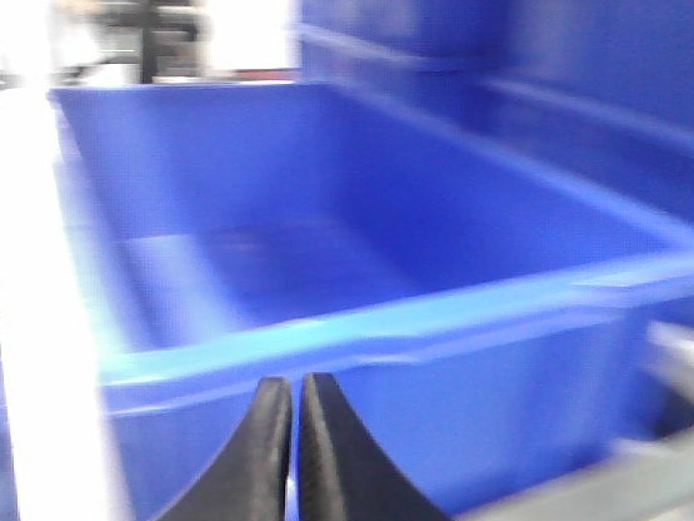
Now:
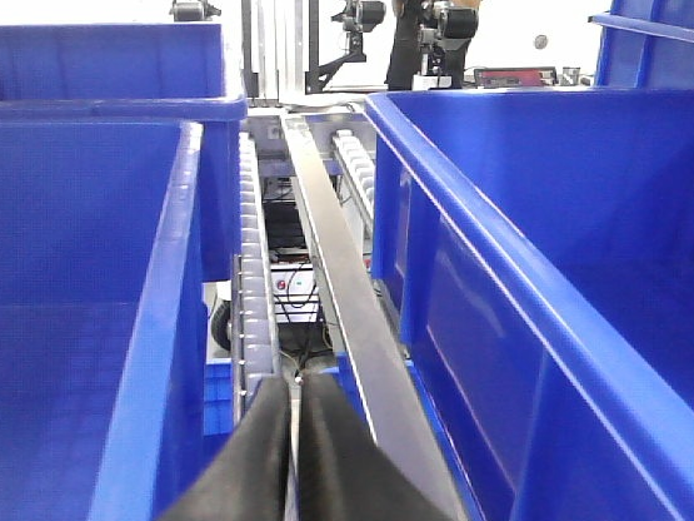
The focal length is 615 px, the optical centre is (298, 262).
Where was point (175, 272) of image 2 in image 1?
out of view
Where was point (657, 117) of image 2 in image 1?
[290, 104]
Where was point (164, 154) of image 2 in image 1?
out of view
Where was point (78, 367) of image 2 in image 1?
out of view
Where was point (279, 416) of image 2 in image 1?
on the gripper
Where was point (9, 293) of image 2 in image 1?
out of view
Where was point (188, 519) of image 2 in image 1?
on the gripper
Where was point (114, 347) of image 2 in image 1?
out of view
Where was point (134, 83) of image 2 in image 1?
out of view
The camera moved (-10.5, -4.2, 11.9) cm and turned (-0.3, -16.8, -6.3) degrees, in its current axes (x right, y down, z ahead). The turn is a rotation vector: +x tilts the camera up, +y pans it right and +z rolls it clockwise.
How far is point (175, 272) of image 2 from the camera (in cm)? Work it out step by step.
Match in image 1: out of view, so can't triangulate
Estimated depth ≈ 28.1 cm
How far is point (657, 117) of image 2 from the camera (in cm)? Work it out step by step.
Match in image 1: (290, 104)
Lens distortion: small
Corrected for the turn = (290, 104) rotated by (0.3, 16.8, 6.3) degrees = (494, 104)
Shift in x = 494 − 657 = -163 px
Pixels from centre = 494 − 298 = 196 px
Depth = (focal length × move right − pixels from centre × move ahead) / shift = (615 × (-10.5) − 196 × 11.9) / (-163) = (-6457.5 − 2332.4) / (-163) = -8789.9 / (-163) = 53.9 cm
